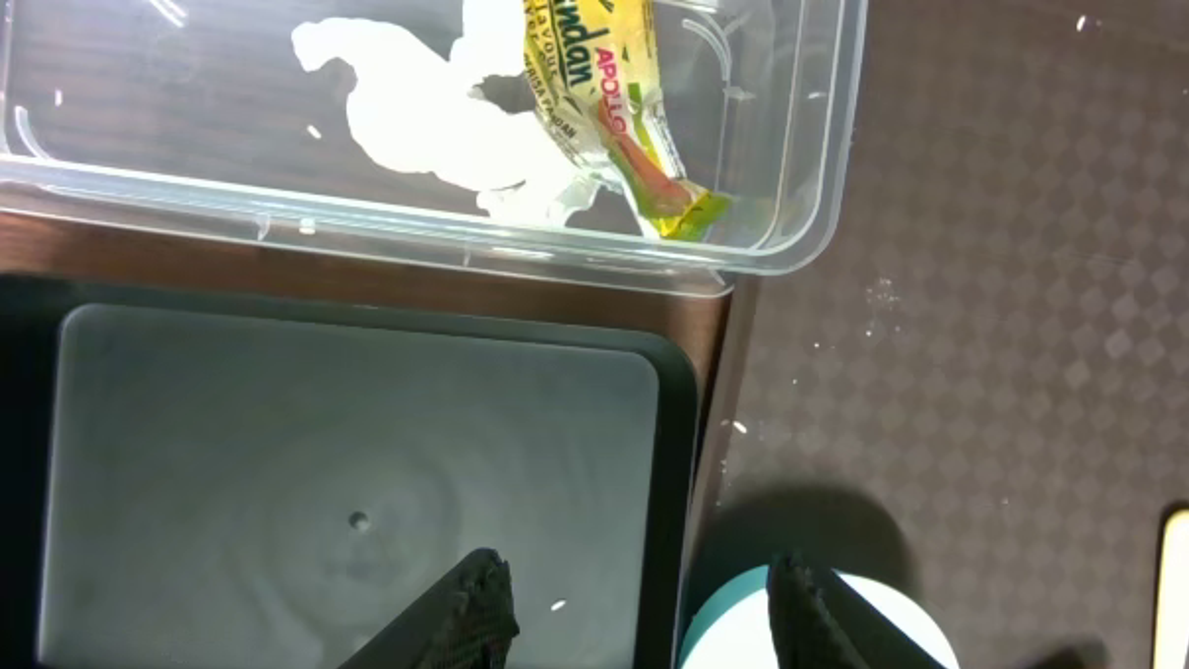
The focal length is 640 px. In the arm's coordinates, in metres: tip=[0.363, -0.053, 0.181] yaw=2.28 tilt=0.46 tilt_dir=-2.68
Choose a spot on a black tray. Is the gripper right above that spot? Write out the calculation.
Black tray: at (107, 331)
Going straight down, the gripper lands at: (581, 426)
Error right in the image ≈ -0.195 m
Error up in the image ≈ 0.040 m
Image right, in the arm's axes = (cos(yaw), sin(yaw)) = (cos(2.28), sin(2.28)) = (-0.651, 0.759)
Image up, in the arm's axes = (-sin(yaw), cos(yaw)) = (-0.759, -0.651)
Move = error right × image right + error up × image up = -0.195 × (-0.651, 0.759) + 0.040 × (-0.759, -0.651) = (0.097, -0.174) m
Target = tip + move = (0.363, -0.053) + (0.097, -0.174) = (0.460, -0.227) m
Distance to move = √(0.097² + (-0.174)²) = 0.199 m
Lined up (within 0.02 m)? 0.199 ≥ 0.02, so no
